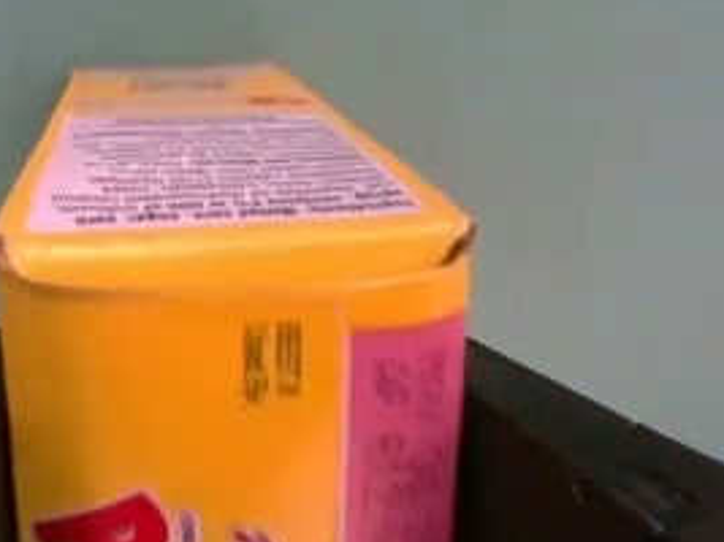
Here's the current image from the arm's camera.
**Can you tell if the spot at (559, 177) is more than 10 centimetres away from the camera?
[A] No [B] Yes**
B

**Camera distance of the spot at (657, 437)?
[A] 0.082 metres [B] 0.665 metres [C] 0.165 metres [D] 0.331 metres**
A

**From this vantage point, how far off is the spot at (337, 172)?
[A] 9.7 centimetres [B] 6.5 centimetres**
A

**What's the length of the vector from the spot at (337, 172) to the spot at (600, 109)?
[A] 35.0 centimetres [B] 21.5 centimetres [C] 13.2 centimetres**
C

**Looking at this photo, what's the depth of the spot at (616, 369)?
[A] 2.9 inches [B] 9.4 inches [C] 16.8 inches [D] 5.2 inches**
B

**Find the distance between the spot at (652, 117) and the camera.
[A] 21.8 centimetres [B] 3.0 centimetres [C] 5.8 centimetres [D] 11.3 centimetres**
A

